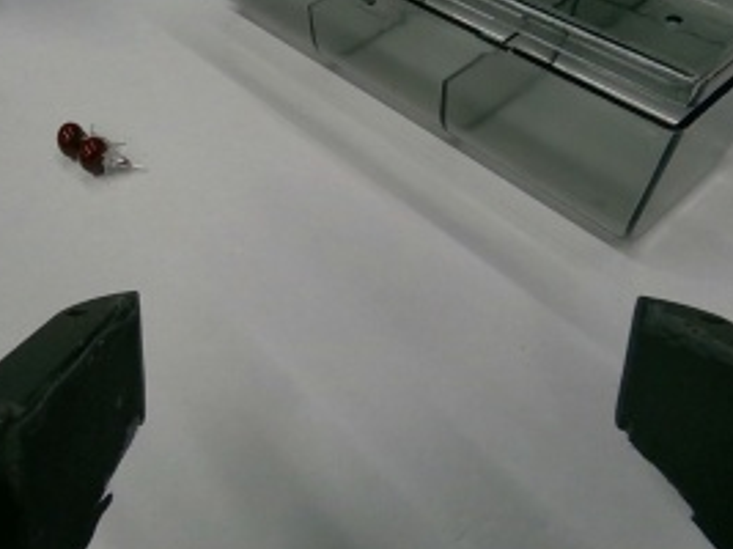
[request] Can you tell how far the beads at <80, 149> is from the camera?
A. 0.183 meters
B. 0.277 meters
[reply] A.
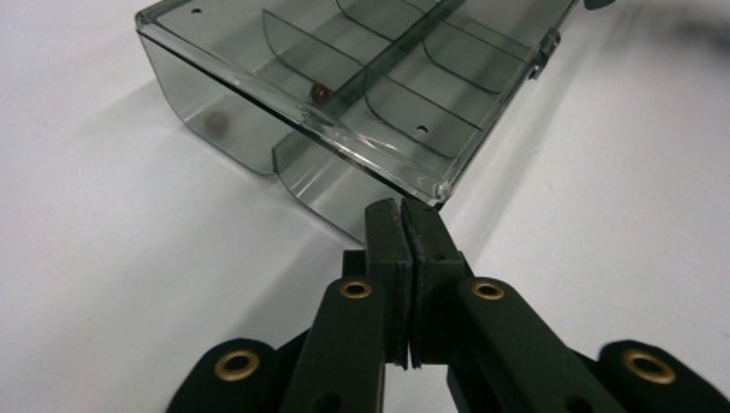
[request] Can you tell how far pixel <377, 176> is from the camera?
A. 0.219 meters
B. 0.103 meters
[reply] B.
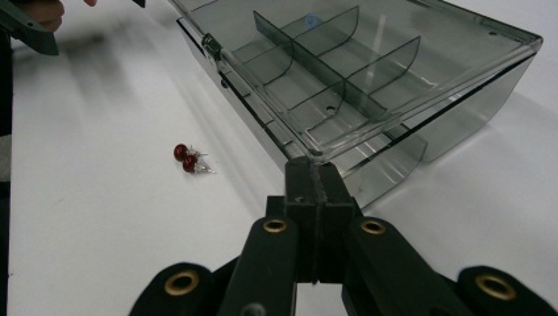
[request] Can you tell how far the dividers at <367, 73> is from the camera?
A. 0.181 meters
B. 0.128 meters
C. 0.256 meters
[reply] A.
